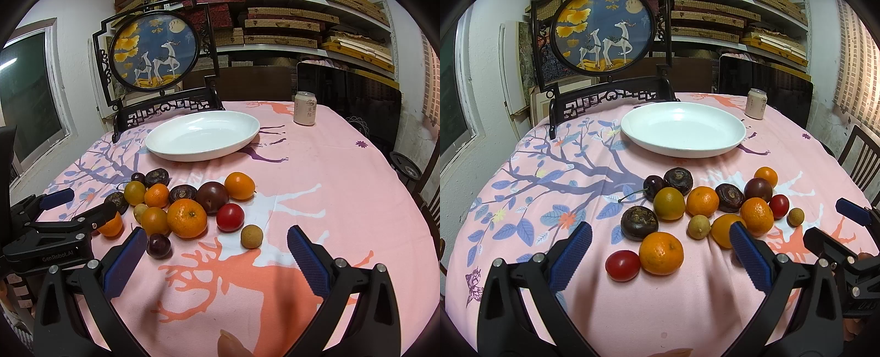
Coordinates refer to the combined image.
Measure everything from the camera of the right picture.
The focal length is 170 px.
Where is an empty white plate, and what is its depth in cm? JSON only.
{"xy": [683, 131], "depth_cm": 35.2}
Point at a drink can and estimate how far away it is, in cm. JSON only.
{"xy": [756, 103], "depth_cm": 41.5}
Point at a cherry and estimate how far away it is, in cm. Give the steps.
Position in the image: (653, 183)
Endpoints: (644, 195), (660, 177)
Size in pixels = sqrt((660 - 644)**2 + (195 - 177)**2) = 24 px
True size ~ 3.0 cm
Distance = focal length * true size / size in pixels = 170 * 3.0 / 24 = 21.2 cm
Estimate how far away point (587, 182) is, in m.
0.235
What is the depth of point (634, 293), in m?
0.125
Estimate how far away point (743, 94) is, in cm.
103.1
